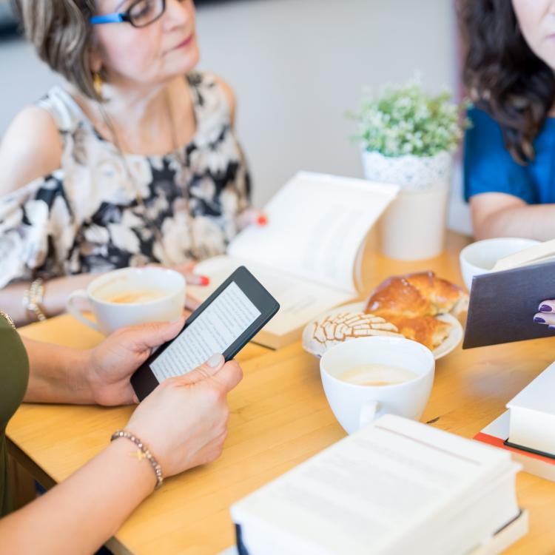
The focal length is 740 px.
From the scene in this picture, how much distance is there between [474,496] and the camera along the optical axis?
0.57 meters

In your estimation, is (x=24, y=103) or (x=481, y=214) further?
(x=24, y=103)

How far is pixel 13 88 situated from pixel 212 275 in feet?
3.63

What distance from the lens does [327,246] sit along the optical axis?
1275 mm

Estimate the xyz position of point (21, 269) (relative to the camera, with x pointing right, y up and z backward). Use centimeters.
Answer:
(-47, 1, -136)

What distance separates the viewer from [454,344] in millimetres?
960

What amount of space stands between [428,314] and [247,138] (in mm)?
1722

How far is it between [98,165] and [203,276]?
38 cm

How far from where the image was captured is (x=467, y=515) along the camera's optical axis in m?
0.58

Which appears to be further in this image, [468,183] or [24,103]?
[24,103]

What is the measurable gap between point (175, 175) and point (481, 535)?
45.6 inches

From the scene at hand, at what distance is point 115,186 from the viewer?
151 centimetres

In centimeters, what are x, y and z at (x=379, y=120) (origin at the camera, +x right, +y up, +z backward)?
(18, 27, -129)

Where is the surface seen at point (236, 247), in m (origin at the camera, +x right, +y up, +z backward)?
(-0.08, 0.06, -1.41)

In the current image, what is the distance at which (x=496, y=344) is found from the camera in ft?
2.99

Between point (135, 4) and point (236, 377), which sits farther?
point (135, 4)

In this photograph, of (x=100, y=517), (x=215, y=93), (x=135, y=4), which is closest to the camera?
(x=100, y=517)

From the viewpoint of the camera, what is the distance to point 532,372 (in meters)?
0.94

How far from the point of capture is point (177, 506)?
75 cm

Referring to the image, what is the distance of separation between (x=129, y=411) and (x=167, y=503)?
20cm

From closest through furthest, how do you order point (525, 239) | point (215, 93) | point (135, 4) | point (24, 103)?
point (525, 239) → point (135, 4) → point (215, 93) → point (24, 103)

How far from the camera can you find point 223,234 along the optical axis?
1688mm

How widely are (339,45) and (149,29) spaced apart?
4.78ft
